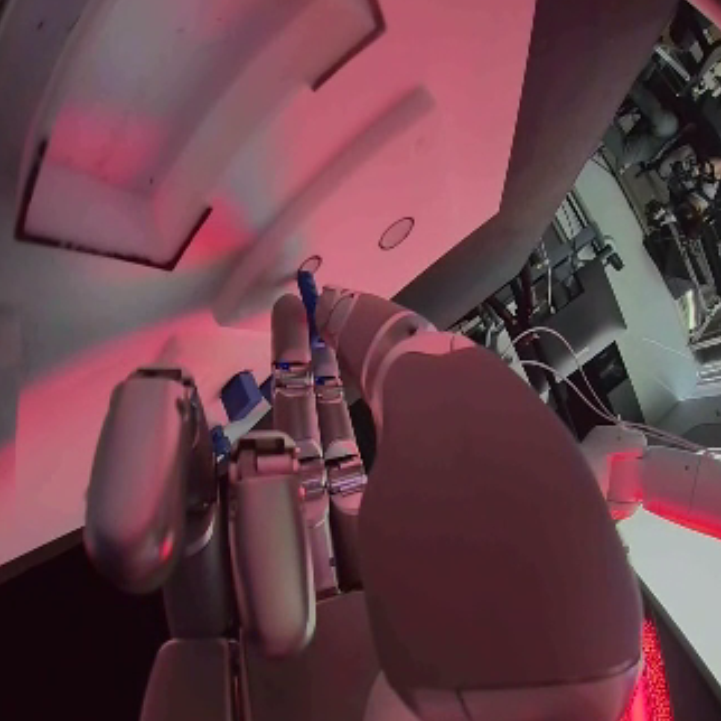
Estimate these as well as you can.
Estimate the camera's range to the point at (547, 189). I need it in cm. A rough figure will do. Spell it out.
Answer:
twenty-five centimetres
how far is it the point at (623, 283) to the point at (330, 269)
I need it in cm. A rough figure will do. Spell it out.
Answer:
two hundred ninety-nine centimetres
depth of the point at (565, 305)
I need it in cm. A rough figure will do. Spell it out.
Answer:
one hundred twenty centimetres
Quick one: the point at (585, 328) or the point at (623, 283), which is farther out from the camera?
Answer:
the point at (623, 283)
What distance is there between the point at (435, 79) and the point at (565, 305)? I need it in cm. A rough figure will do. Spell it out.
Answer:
one hundred forty-five centimetres
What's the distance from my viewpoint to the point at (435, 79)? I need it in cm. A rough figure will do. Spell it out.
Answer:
nine centimetres
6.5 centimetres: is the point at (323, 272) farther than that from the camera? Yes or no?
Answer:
yes
